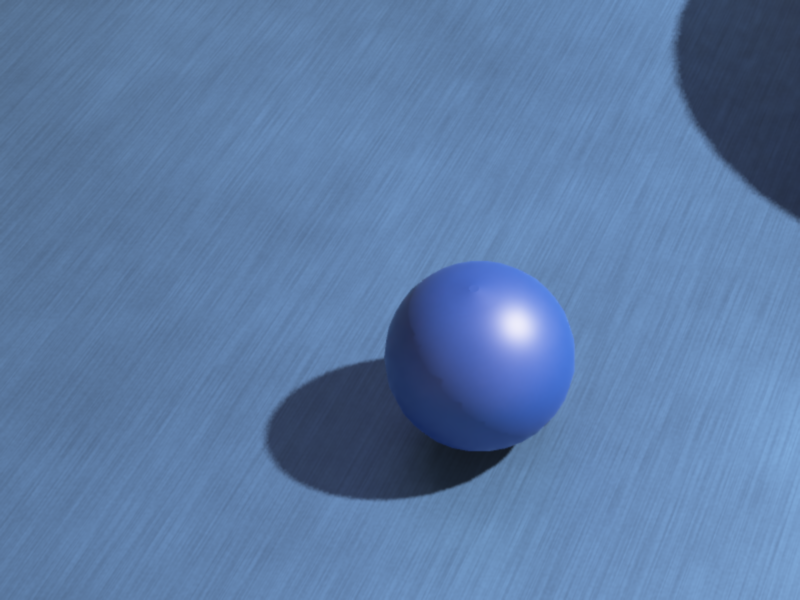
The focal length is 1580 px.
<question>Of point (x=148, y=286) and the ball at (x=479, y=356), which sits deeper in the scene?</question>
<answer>point (x=148, y=286)</answer>
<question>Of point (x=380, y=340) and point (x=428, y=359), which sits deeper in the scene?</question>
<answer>point (x=380, y=340)</answer>
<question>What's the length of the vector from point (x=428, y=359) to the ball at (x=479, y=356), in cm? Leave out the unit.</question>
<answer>1.1</answer>
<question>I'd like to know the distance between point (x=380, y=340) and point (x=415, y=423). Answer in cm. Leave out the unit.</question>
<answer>4.2</answer>
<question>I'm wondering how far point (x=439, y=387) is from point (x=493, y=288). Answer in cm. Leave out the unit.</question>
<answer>2.3</answer>
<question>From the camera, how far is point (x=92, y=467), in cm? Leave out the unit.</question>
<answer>34.6</answer>
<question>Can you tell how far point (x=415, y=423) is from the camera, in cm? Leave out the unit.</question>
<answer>32.7</answer>
